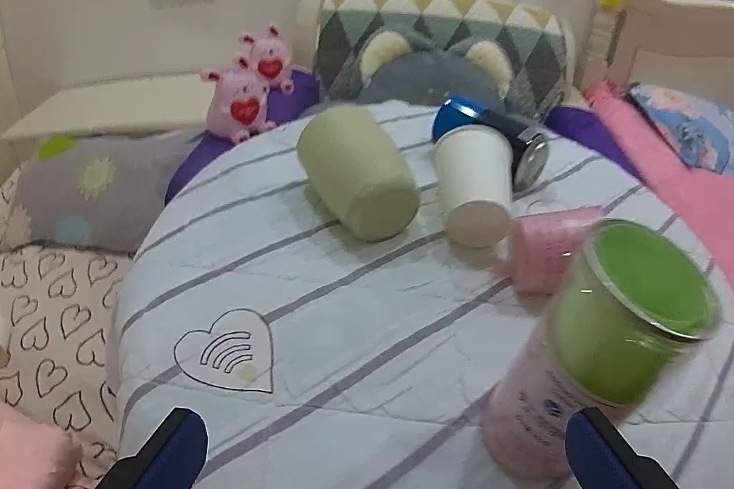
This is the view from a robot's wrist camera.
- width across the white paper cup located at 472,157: 2 in
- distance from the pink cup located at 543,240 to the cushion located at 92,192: 40 in
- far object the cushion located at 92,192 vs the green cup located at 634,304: the cushion
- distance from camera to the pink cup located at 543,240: 11 in
